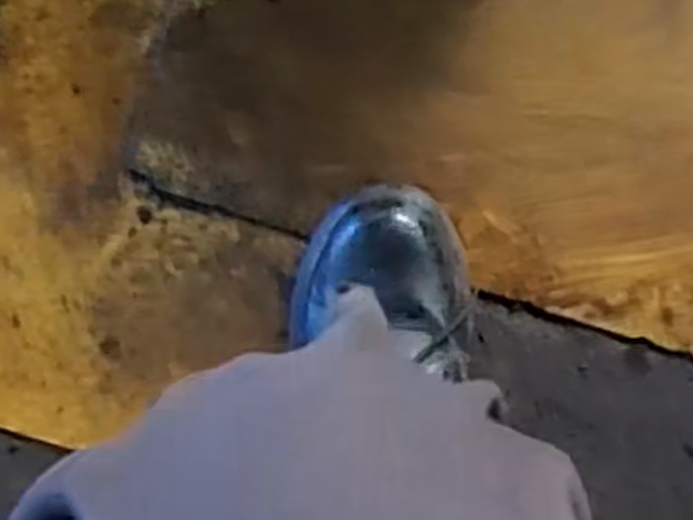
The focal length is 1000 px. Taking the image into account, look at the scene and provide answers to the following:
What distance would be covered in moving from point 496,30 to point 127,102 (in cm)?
24.8

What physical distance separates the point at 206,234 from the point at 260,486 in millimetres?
497

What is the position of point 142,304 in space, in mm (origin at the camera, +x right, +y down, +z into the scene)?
(-134, 28, 681)

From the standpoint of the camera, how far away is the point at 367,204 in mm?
615

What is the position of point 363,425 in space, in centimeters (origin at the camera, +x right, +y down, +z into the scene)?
(0.4, 3.2, 19.9)

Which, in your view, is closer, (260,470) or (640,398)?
(260,470)

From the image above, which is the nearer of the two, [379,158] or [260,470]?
[260,470]

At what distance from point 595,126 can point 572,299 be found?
11.3cm

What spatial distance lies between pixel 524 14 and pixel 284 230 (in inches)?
8.24

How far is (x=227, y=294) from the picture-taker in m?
0.676

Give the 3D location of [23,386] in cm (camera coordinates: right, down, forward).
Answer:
(-21.0, 8.1, 68.4)

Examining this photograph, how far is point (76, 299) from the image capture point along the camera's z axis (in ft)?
2.265

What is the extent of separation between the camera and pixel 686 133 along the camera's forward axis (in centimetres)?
62.5

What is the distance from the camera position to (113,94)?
67.0 centimetres

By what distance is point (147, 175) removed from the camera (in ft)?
2.201

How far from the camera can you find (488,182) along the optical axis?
64.7cm

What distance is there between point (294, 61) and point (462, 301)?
0.617 feet

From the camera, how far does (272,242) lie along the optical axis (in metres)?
0.666

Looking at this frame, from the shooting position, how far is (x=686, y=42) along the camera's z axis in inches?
24.35

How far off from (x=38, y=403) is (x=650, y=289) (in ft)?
1.332
